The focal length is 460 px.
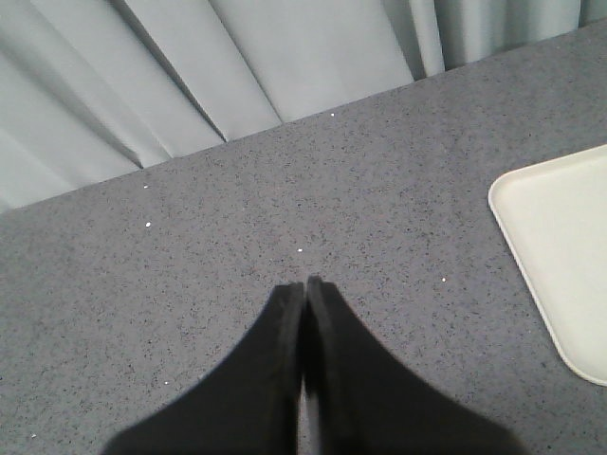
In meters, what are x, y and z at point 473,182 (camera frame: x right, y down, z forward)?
(0.182, -0.026, 0.503)

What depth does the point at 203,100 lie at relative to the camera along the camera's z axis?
2.026 feet

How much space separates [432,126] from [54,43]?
463 millimetres

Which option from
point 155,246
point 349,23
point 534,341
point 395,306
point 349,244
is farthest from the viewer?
point 155,246

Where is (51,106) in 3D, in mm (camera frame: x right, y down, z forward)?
(-331, -131, 614)

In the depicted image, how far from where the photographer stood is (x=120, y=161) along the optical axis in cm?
69.9

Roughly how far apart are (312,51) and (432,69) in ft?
0.548

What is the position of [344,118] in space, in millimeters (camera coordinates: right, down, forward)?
(55, -119, 633)

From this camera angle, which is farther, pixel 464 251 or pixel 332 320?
pixel 464 251

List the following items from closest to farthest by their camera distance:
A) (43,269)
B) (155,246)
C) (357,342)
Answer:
(357,342), (155,246), (43,269)

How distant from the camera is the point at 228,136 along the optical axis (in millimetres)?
675

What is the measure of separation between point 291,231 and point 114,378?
0.812 ft

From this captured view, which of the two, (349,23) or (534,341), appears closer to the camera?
(534,341)

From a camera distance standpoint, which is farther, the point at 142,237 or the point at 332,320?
the point at 142,237

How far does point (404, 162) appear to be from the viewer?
0.552 m

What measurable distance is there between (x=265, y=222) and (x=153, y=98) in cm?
22.2

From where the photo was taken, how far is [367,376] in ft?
0.247

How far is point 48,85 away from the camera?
0.600 m

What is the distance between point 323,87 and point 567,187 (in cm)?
32.3

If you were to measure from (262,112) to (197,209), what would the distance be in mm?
161

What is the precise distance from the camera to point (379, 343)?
8.7 centimetres

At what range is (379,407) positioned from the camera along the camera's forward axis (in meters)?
0.066

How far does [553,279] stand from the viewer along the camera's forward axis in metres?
0.412
